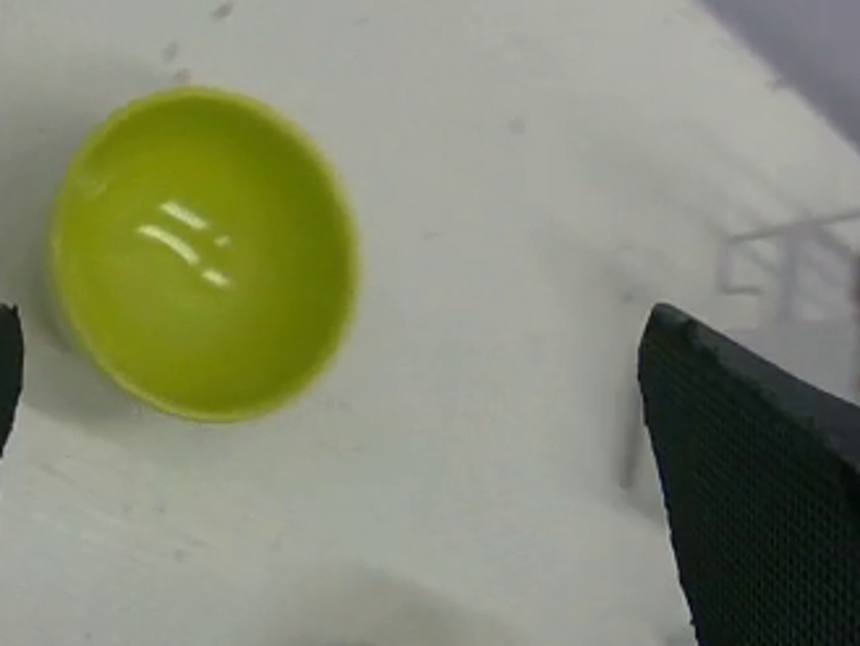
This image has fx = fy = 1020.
Left or right of the gripper: the lime-green bowl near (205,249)?
left
Could you estimate how far the lime-green bowl is from the camera, in centimeters? Just the number.
37.2
